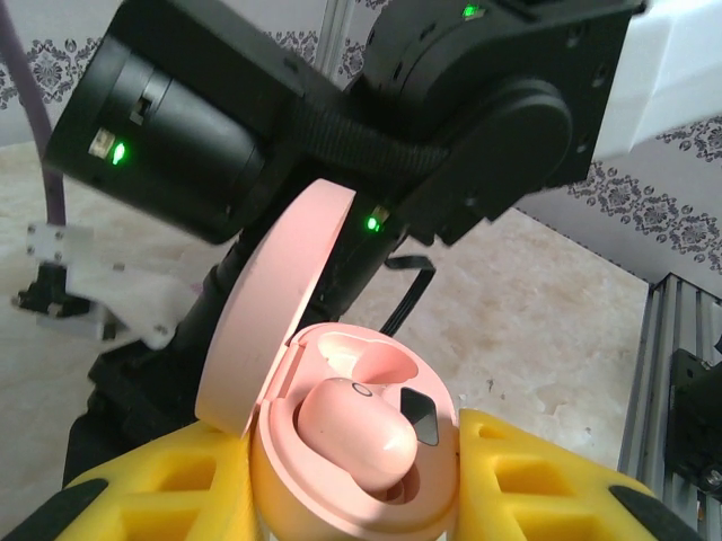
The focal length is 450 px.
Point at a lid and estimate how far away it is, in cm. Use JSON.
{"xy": [274, 286], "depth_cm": 6.9}
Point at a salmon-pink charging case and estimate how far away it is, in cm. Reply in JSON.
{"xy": [262, 371], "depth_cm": 6.8}
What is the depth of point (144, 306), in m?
0.194
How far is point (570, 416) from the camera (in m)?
0.426
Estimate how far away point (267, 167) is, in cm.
13.7
